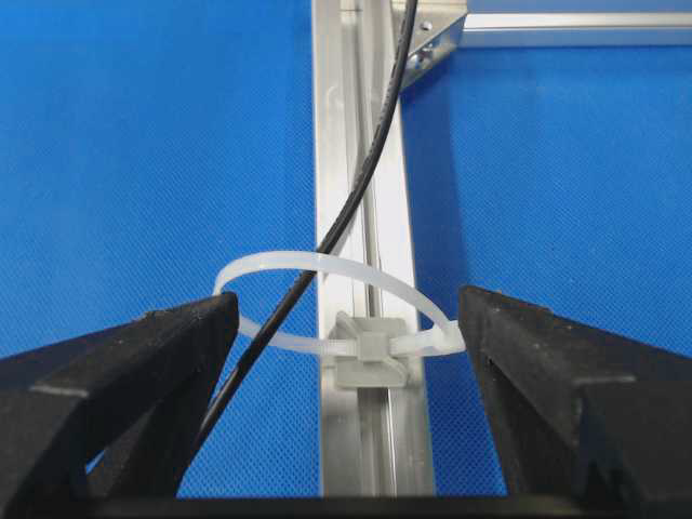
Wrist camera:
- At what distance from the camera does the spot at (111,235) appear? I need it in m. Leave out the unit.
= 0.250
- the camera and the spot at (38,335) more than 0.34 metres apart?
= no
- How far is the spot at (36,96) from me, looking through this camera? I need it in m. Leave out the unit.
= 0.284
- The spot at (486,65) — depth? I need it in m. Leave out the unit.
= 0.288
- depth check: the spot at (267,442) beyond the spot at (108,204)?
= no
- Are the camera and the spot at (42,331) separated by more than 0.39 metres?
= no
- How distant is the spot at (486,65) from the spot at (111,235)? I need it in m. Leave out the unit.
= 0.163
